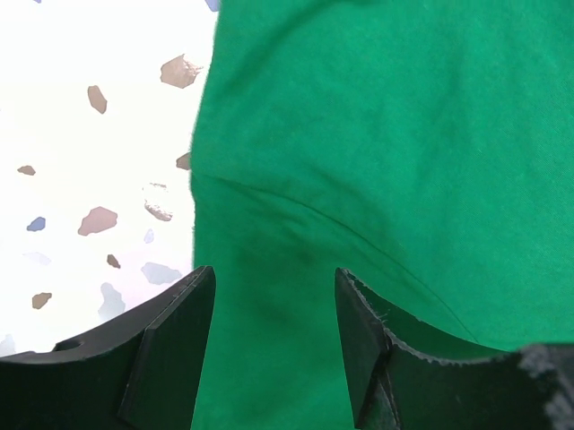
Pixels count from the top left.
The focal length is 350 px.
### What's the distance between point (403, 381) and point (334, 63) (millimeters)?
Roughly 145 millimeters

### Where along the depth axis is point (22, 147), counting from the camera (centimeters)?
Roughly 17.3 centimeters

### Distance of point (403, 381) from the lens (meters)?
Roughly 0.063 meters

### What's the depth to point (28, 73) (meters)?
Roughly 0.168 meters

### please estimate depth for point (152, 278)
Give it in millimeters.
Roughly 184 millimeters

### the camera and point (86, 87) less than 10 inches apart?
Yes

